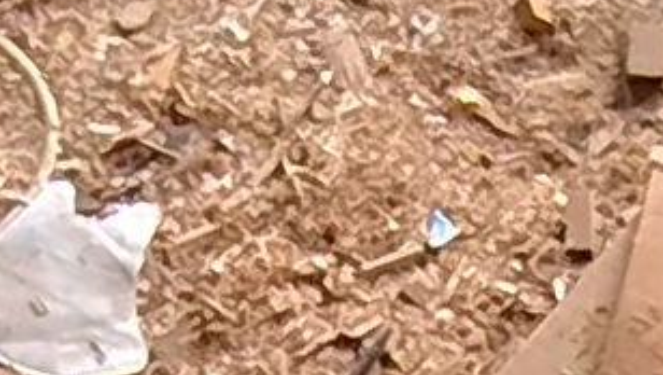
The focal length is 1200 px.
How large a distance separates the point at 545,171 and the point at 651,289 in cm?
14.8

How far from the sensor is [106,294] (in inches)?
28.63

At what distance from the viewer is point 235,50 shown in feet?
2.682

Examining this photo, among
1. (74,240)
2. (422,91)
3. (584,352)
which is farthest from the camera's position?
(422,91)

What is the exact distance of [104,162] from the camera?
2.551ft

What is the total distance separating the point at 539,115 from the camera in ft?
2.621

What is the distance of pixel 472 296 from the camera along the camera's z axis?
2.338 ft

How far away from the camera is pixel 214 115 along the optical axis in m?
0.791

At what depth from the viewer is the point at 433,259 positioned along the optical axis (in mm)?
735

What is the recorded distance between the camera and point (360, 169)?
2.538ft

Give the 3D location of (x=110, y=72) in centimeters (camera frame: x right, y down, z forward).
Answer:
(-14.4, -7.7, 81.4)

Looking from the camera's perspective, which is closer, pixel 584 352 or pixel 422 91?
pixel 584 352

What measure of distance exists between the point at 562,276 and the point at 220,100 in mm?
252

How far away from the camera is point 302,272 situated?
0.740m

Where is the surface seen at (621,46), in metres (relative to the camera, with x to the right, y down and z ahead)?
(0.202, -0.098, 0.820)

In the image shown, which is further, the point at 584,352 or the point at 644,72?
the point at 644,72

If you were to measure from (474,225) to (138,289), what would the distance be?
0.205m

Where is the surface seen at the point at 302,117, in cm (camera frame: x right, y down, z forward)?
(-1.9, -4.6, 79.6)

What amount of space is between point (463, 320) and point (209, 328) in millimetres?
149

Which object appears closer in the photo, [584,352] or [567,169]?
[584,352]

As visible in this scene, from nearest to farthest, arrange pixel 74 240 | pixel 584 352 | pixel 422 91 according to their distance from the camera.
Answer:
pixel 584 352 → pixel 74 240 → pixel 422 91

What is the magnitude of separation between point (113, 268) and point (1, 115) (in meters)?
0.146

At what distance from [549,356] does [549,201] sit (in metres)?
0.138
